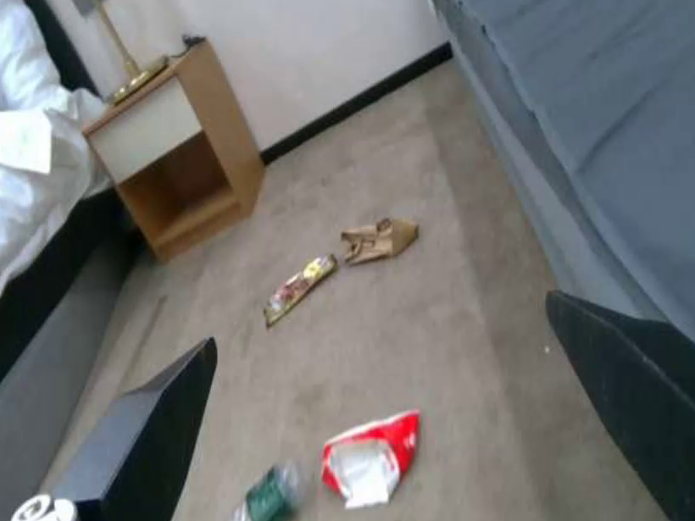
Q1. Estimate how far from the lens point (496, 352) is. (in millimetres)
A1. 658 mm or so.

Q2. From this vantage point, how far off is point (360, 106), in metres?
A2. 1.612 m or so.

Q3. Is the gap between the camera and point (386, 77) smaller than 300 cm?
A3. yes

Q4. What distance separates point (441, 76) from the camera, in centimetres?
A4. Somewhere near 146.0 cm.

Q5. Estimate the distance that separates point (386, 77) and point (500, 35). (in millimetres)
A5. Just about 1017 mm.

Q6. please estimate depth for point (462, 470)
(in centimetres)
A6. It's roughly 56.4 cm from the lens.

